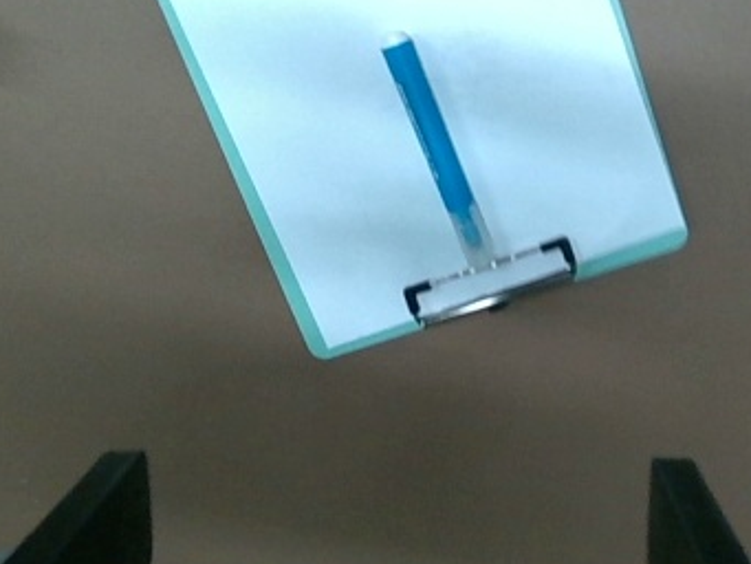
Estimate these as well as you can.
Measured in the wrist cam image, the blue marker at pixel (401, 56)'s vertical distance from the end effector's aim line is 8.5 centimetres up.
